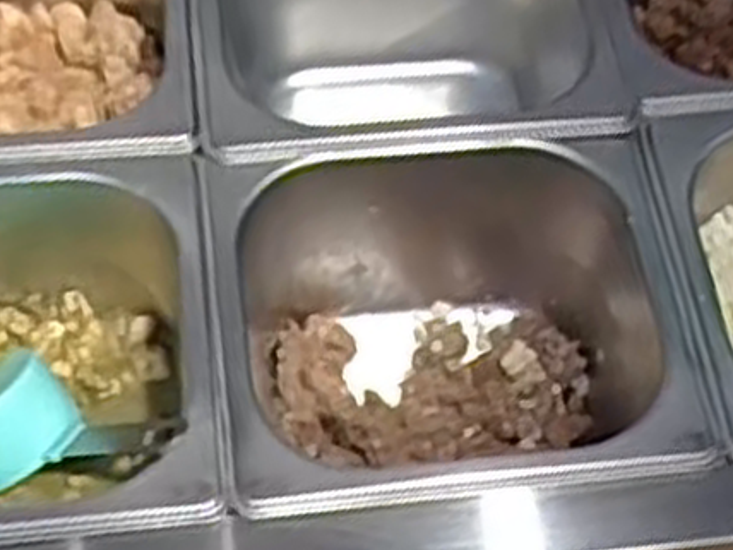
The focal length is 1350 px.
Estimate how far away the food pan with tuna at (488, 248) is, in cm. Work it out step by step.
Opposite edges: (220, 343), (681, 294)
Physical size ≈ 18.7 cm
Apparent size = √((681 - 220)² + (343 - 294)²) = 464 px
Distance = focal length · physical size / apparent size = 1350 · 18.7 / 464 = 54.4 cm
